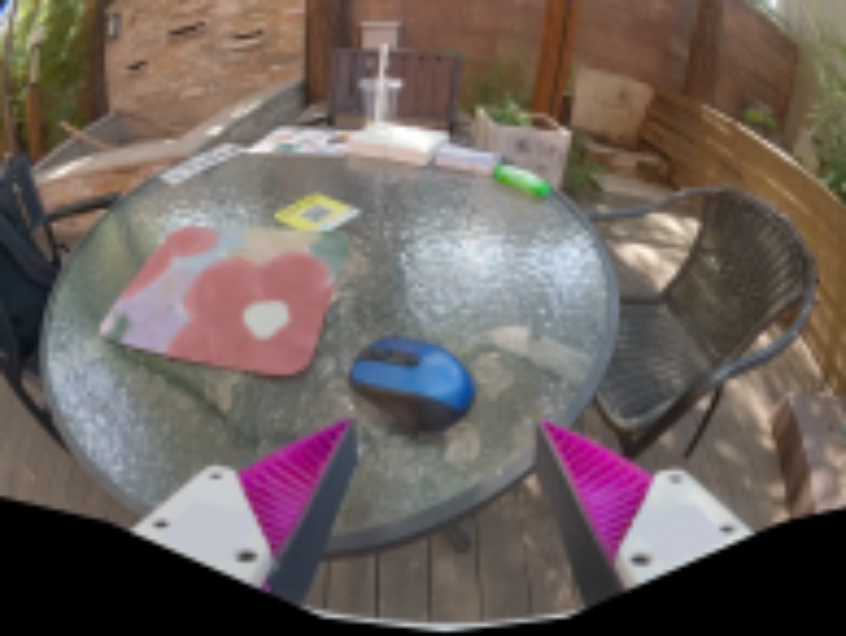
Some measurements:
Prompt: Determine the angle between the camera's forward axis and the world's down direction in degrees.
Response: 46°

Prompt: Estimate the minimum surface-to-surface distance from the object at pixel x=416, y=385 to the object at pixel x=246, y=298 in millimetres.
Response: 47 millimeters

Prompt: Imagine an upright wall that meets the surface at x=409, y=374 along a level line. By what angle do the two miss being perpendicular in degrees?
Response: 11°

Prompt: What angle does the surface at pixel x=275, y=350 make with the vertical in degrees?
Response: 89°

